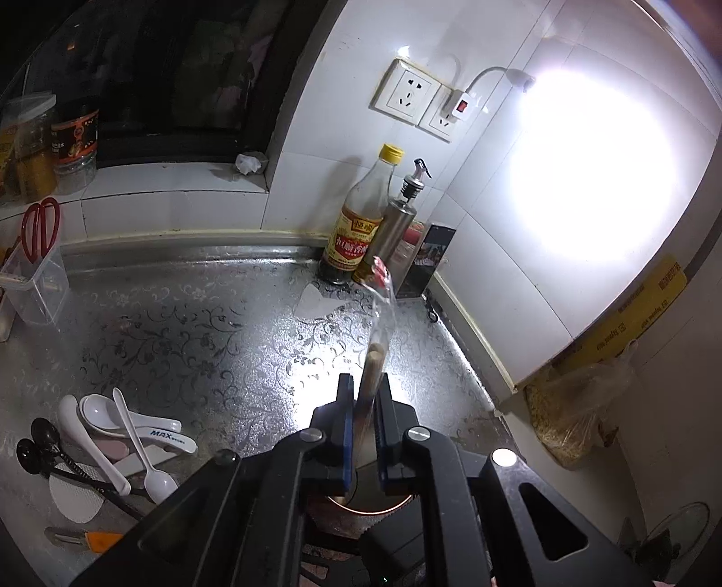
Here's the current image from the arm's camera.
From where this photo was taken, how far away is point (365,509)? Roughly is fine. Answer in a sentence.
The camera's distance to point (365,509) comes out to 0.26 m.

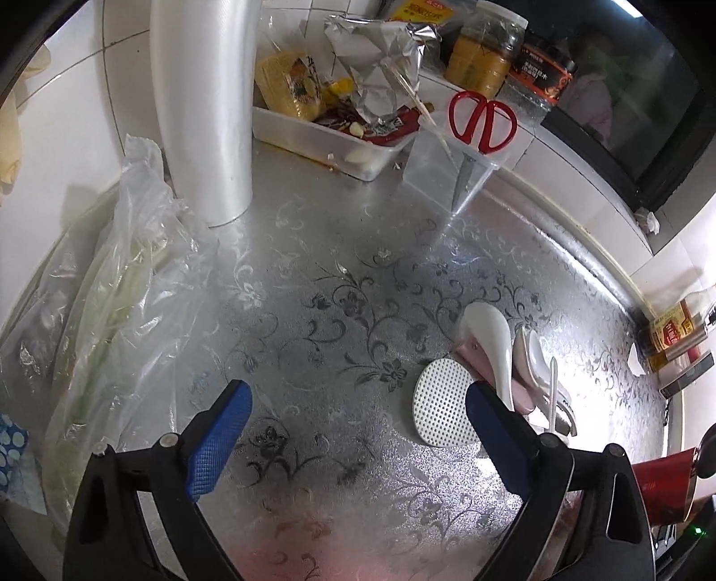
From where this photo was taken, how far away is point (433,353)? Roughly is fine. Answer in a sentence.
The camera's distance to point (433,353) comes out to 0.22 m.

